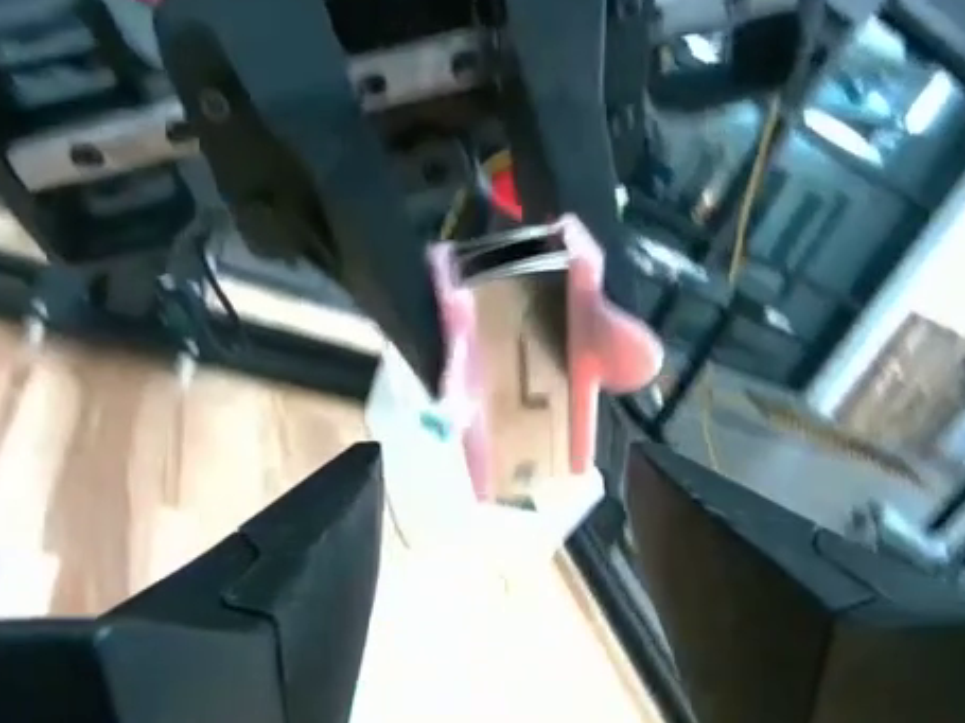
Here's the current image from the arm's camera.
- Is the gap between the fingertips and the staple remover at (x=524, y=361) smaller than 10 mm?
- no
